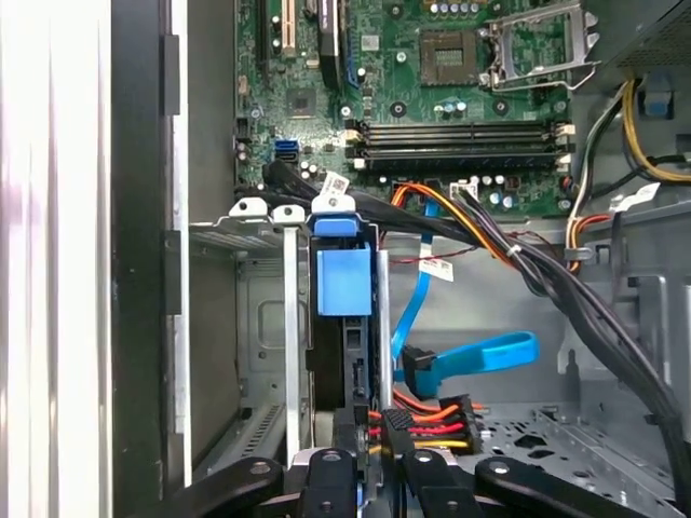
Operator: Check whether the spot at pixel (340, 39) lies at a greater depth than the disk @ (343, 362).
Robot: yes
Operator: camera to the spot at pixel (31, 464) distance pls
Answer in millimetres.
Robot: Roughly 330 millimetres.
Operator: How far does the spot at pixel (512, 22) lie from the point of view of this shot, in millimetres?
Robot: Looks like 307 millimetres.
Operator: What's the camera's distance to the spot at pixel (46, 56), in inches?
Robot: Roughly 13.4 inches.
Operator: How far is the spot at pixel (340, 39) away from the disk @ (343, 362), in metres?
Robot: The distance is about 0.191 metres.
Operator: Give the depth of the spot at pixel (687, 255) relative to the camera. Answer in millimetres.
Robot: That's 203 millimetres.
